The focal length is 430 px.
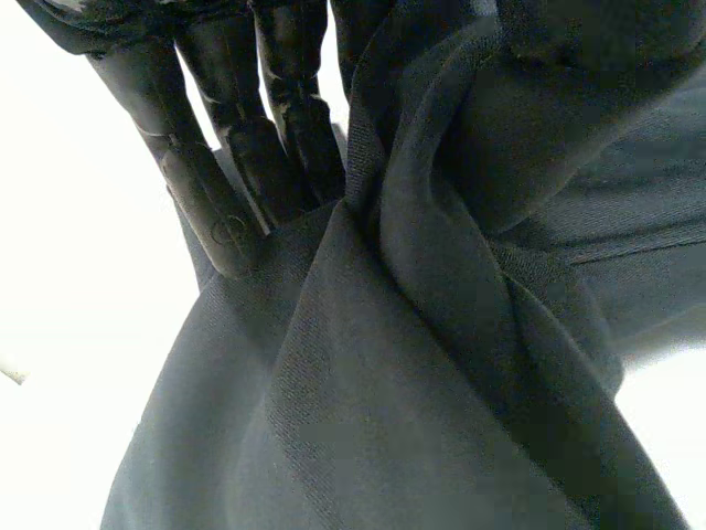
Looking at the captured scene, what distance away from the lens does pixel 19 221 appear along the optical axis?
58.7 cm

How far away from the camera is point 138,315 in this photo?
604 millimetres

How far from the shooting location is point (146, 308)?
2.006 ft

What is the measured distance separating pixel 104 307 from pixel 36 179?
20.2cm

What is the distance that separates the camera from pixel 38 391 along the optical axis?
0.571m

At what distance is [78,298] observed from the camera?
64.3 cm

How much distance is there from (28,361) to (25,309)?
8.3 cm

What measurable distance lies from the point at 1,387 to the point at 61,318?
11.6 cm

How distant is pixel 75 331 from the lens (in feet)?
2.146

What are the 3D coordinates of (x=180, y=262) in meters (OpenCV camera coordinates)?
(-0.272, -0.010, 0.677)

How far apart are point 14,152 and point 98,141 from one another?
0.100m

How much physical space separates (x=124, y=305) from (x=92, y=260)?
0.082 m

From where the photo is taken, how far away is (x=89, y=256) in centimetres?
63.1

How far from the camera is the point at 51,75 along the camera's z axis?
55.1cm

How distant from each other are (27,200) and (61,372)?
238 millimetres

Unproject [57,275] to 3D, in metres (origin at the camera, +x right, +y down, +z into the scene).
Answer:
(-0.430, 0.010, 0.624)

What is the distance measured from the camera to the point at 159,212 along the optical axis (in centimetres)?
64.6

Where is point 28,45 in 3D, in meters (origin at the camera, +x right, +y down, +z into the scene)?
(-0.405, -0.277, 0.534)
